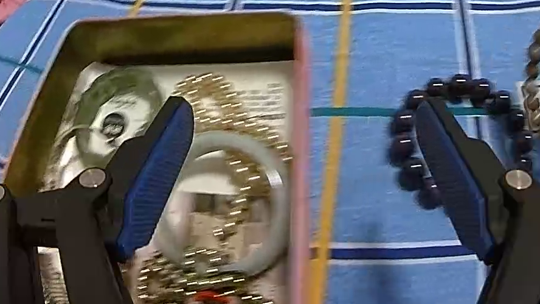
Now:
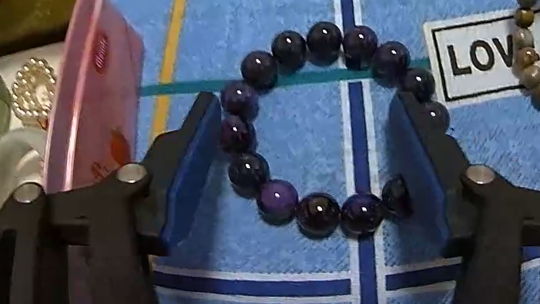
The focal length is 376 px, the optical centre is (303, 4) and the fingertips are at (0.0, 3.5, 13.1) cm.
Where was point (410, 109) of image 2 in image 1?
[511, 135]
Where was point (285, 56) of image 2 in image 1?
[434, 95]
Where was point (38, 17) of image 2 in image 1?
[199, 38]
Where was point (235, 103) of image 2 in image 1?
[403, 124]
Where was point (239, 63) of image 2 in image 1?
[402, 97]
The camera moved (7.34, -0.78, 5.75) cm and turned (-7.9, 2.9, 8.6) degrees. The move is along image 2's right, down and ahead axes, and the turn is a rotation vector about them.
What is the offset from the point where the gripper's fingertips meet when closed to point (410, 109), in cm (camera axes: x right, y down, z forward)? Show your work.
In image 1: (511, 135)
Lens distortion: too large to triangulate
Depth by eye ≈ 10.5 cm
Right of the camera ≈ 3.2 cm
Down from the camera ≈ 3.1 cm
From the fingertips = (right, down, depth) - fingertips = (3.2, 3.1, 10.5) - (0.0, 3.5, 13.1) = (3.2, -0.4, -2.6) cm
Is that point where the fingertips would close? maybe
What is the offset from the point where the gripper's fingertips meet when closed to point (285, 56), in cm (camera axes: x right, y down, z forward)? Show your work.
In image 1: (434, 95)
Lens distortion: too large to triangulate
Depth by eye ≈ 14.1 cm
Right of the camera = (x - centre x) * depth / focal length = (285 - 303) * 14.1 / 376 = -0.7 cm
Down from the camera = (y - centre y) * depth / focal length = (56 - 4) * 14.1 / 376 = 1.9 cm
From the fingertips = (right, down, depth) - fingertips = (-0.7, 1.9, 14.1) - (0.0, 3.5, 13.1) = (-0.7, -1.6, 1.0) cm
Is that point where the fingertips would close? maybe
